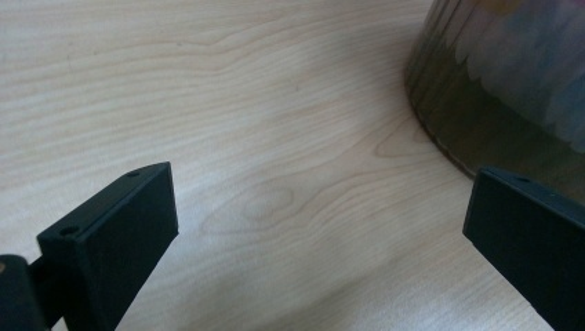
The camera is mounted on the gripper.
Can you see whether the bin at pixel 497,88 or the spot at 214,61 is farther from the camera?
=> The spot at 214,61
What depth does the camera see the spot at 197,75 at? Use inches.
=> 7.1 in
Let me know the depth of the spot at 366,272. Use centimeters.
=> 12.9 cm
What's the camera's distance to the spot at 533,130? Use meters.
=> 0.129 m
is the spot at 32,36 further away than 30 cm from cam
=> No
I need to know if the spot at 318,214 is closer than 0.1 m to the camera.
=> No
